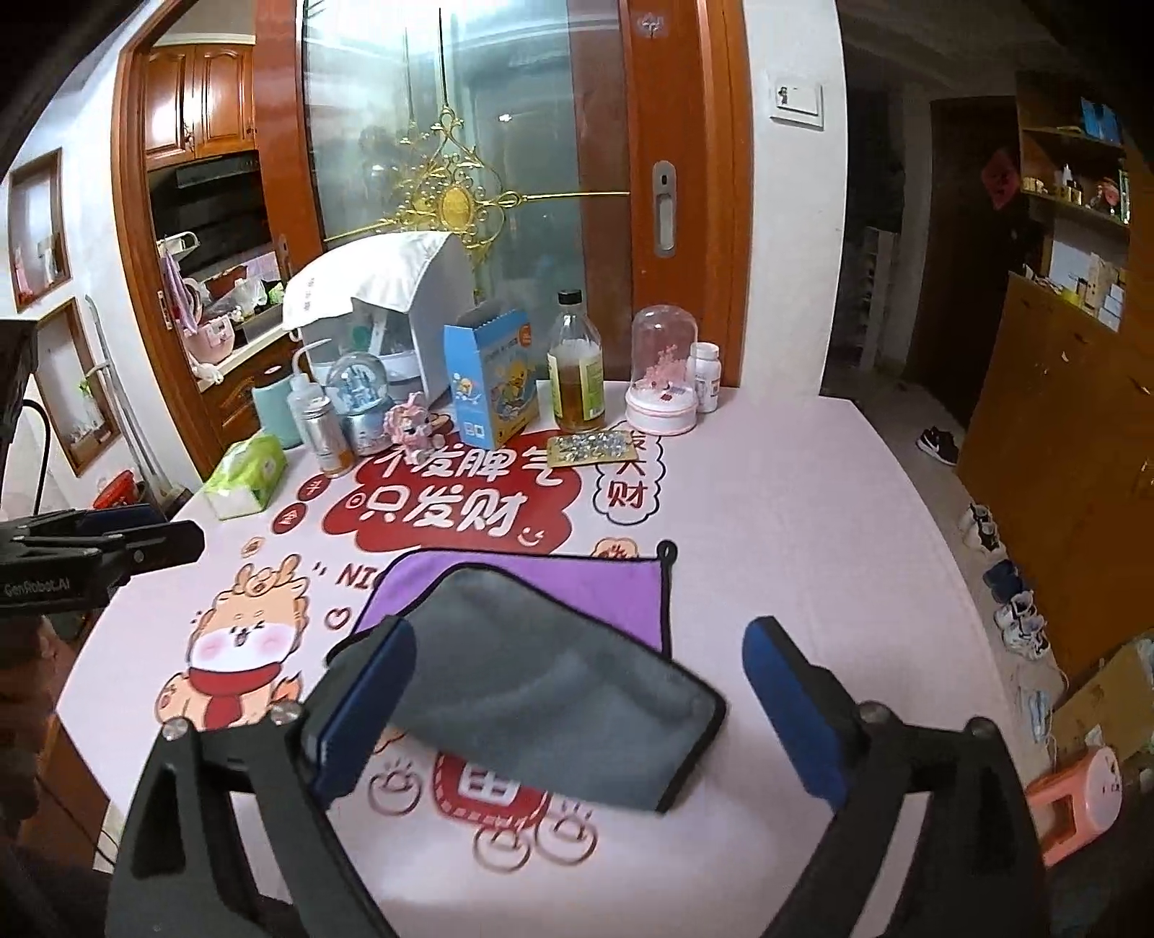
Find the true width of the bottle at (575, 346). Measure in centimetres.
around 7.1 centimetres
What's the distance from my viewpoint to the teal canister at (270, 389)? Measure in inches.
around 23.3 inches
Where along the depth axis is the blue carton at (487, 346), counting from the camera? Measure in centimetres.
around 51.9 centimetres
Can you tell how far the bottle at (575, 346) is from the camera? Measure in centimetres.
around 54.8 centimetres
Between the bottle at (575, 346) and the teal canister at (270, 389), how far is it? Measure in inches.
around 20.1 inches
